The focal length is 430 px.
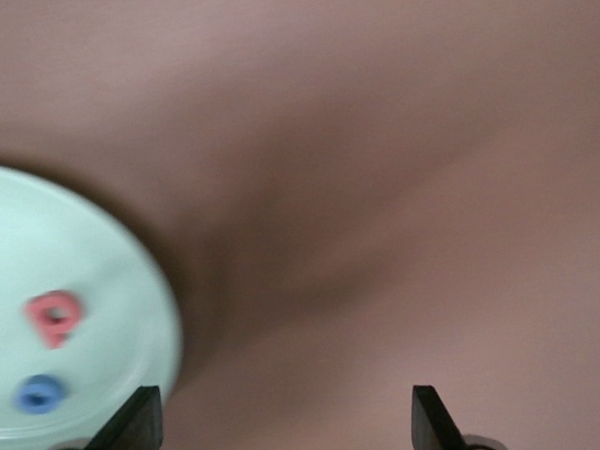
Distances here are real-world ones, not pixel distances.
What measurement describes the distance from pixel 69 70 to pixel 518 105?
0.254m

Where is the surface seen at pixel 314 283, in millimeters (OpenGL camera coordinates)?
(9, -38, -276)

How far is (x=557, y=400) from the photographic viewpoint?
357 millimetres

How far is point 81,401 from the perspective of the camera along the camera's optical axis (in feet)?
0.871

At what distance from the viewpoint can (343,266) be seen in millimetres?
275

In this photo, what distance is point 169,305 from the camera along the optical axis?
0.237 metres

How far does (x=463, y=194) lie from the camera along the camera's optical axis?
27.4 centimetres

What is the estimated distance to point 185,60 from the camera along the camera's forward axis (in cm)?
22.0

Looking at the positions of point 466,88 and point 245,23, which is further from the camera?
point 466,88

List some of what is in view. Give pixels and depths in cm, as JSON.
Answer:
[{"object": "round pale mint-green plate", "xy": [126, 284], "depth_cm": 24.2}, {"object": "pinkish-red letter", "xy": [54, 317], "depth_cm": 24.4}]

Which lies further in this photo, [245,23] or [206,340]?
[206,340]

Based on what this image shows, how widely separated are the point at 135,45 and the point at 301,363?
21.8 cm

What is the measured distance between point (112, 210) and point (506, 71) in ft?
0.798

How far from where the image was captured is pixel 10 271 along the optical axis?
0.766ft

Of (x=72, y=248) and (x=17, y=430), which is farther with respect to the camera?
(x=17, y=430)

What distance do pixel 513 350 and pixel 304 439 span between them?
0.178 metres

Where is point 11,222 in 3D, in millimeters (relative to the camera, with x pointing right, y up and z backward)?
(-150, 1, -224)

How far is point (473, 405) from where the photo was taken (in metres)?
0.339
